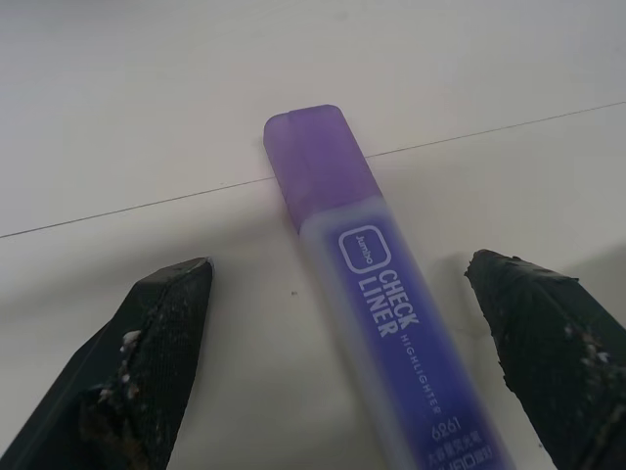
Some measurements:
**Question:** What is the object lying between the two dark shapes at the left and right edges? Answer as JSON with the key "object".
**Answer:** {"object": "highlighter"}

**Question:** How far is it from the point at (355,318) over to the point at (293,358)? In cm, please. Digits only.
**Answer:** 2.1

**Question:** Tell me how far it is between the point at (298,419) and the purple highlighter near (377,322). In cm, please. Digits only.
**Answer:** 3.1

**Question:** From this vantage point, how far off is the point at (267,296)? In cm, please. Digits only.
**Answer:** 10.8

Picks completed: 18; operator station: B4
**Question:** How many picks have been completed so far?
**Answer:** So far, 18 picks have been completed.

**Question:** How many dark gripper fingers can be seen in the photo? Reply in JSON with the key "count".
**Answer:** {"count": 2}

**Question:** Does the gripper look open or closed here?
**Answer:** The gripper is open, with a wide gap between its fingers.

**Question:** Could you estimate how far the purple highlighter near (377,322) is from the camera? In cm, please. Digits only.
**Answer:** 9.1

